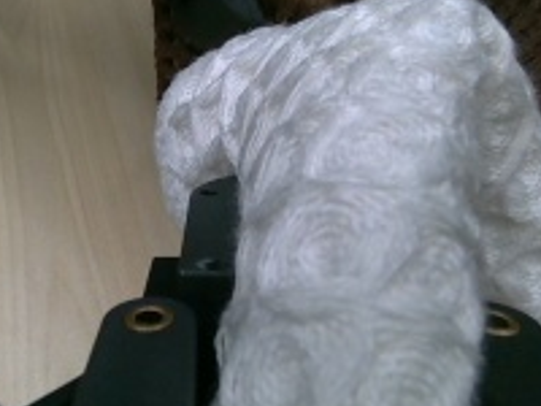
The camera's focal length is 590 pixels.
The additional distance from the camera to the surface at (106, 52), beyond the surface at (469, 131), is 0.220 m.
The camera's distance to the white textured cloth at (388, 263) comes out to 0.065 m.
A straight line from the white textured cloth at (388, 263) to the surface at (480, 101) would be 0.030 m long.
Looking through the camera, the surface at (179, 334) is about 0.072 m away.
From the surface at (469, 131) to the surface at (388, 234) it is 0.022 m.
